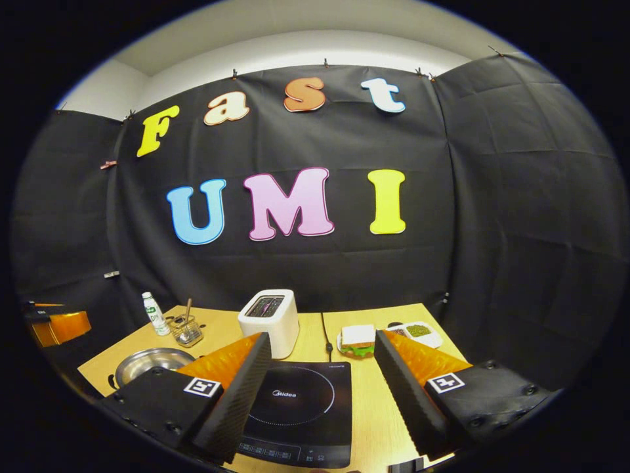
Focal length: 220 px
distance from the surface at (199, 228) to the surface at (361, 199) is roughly 72.8 cm
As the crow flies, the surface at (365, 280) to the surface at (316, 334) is 37.6 cm.
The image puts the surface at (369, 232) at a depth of 84.7 cm.
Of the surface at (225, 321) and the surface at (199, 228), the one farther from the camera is the surface at (199, 228).
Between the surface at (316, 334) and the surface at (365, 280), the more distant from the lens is the surface at (365, 280).
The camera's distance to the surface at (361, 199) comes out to 82.6 cm.
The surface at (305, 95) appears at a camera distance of 74.5 cm.
